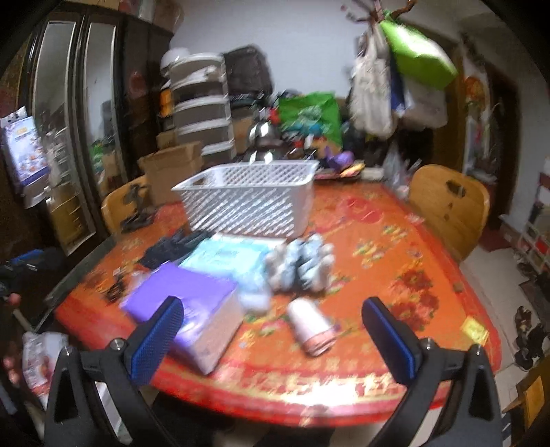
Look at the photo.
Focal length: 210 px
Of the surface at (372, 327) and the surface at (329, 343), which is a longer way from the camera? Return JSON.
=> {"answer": "surface at (329, 343)"}
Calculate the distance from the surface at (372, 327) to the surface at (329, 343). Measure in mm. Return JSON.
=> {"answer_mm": 131}
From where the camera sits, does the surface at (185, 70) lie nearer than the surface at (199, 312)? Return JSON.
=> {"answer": false}
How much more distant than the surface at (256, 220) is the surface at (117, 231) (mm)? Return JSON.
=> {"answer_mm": 158}
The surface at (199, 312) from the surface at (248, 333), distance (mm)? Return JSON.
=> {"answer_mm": 85}
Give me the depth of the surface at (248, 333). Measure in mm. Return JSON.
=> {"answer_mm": 243}
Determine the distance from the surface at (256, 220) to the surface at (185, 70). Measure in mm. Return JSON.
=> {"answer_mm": 703}
